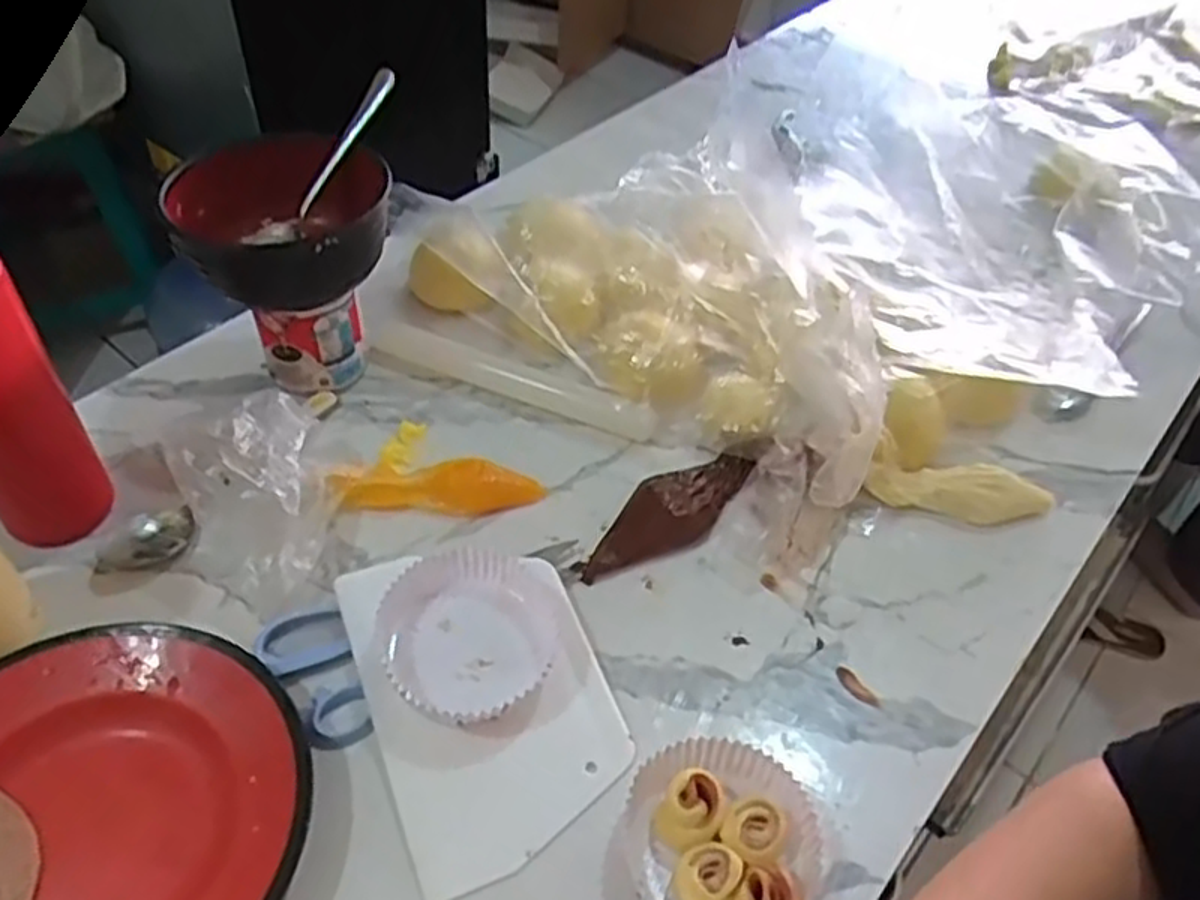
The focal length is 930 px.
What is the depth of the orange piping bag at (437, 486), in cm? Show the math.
Endpoints: (329, 486), (544, 487)
True span ≈ 14.0 cm
Span in pixels = sqrt((544 - 329)^2 + (487 - 486)^2) = 215 px
Distance = focal length * true span / span in pixels = 930 * 14.0 / 215 = 60.6 cm
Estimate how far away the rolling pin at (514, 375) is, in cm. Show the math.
Endpoints: (373, 332), (655, 428)
True span ≈ 21.6 cm
Span in pixels = sqrt((655 - 373)^2 + (428 - 332)^2) = 298 px
Distance = focal length * true span / span in pixels = 930 * 21.6 / 298 = 67.4 cm
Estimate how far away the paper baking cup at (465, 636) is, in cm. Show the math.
Endpoints: (373, 640), (559, 642)
True span ≈ 10.5 cm
Span in pixels = sqrt((559 - 373)^2 + (642 - 640)^2) = 186 px
Distance = focal length * true span / span in pixels = 930 * 10.5 / 186 = 52.5 cm
